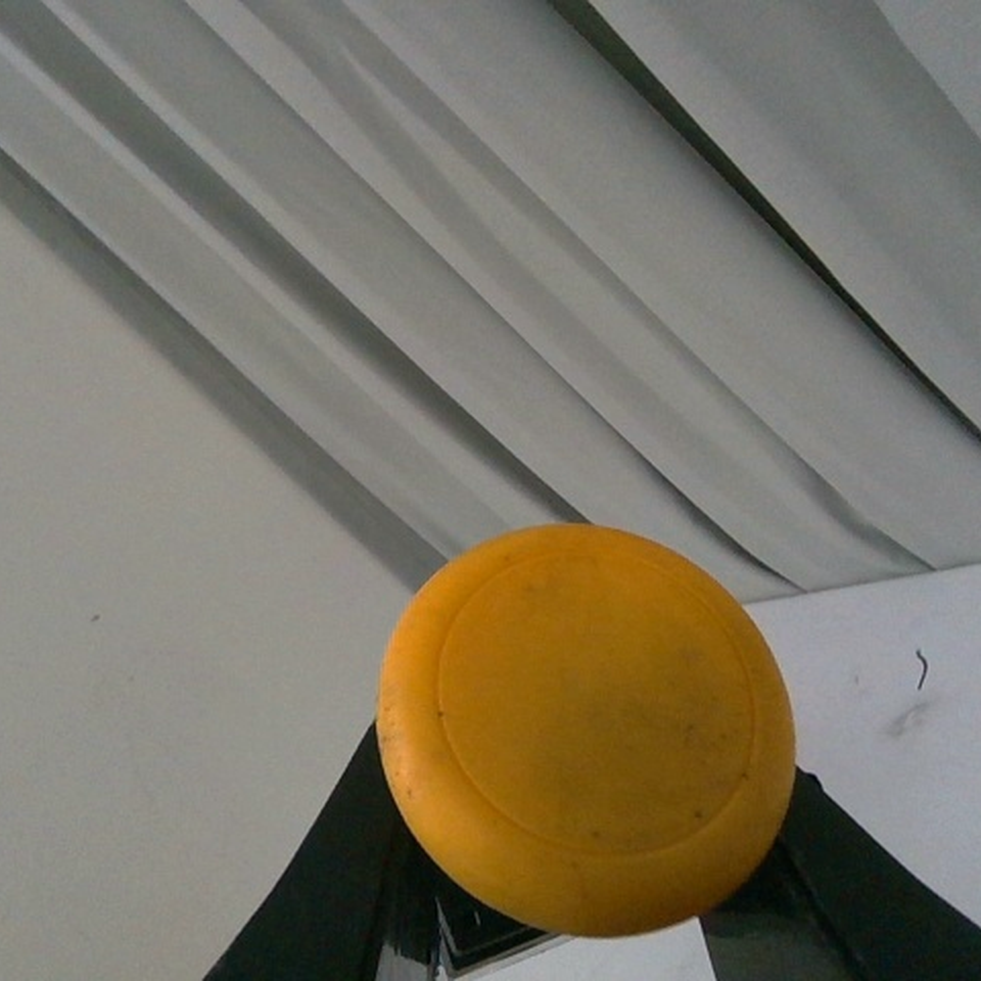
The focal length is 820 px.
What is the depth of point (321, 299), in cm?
69.4
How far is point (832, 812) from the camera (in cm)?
7.1
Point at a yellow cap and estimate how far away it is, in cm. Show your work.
Pixel: (585, 716)
Edge pixels: (379, 730), (791, 730)
Size in the image = 791 - 379 = 412 px
Actual size ~ 3.6 cm
Distance from the camera = focal length * actual size / size in the image = 820 * 3.6 / 412 = 7.2 cm
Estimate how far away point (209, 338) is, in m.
0.866
